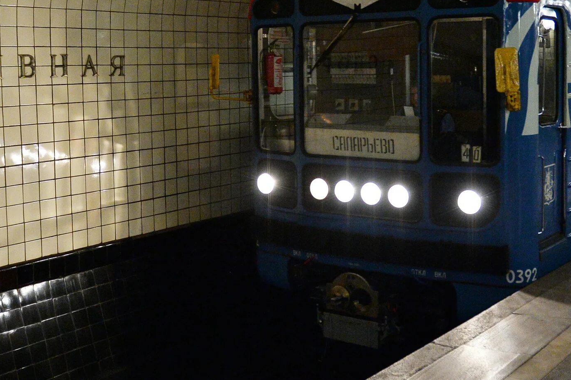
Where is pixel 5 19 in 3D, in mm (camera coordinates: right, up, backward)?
(-2174, 1326, -5924)

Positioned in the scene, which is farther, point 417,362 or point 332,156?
point 332,156

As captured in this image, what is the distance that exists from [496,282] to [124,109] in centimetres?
367

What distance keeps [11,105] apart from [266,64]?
204 cm

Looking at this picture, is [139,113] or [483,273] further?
[139,113]

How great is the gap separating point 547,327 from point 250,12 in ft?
10.2

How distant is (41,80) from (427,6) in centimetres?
321

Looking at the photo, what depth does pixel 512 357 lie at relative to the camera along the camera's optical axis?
4349 millimetres

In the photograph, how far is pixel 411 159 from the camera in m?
5.15

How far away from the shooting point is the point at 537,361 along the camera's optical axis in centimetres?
429

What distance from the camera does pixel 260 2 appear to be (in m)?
5.75

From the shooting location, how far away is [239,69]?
816 centimetres

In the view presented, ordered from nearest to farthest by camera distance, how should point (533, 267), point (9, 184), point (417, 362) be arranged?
point (417, 362) → point (533, 267) → point (9, 184)

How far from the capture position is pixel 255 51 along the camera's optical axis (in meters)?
5.83

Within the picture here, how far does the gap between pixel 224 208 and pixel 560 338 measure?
4206mm

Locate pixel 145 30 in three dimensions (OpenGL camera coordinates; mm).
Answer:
(-1298, 1484, -7072)

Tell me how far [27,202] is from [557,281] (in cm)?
416

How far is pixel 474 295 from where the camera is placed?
16.9ft

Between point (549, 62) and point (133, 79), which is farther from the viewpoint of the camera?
point (133, 79)

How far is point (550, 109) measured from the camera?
207 inches

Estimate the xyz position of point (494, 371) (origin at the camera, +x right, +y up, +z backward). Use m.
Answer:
(1.12, -0.96, -4.19)

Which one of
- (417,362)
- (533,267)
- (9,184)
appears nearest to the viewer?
(417,362)

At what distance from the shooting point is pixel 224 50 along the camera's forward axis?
7967mm
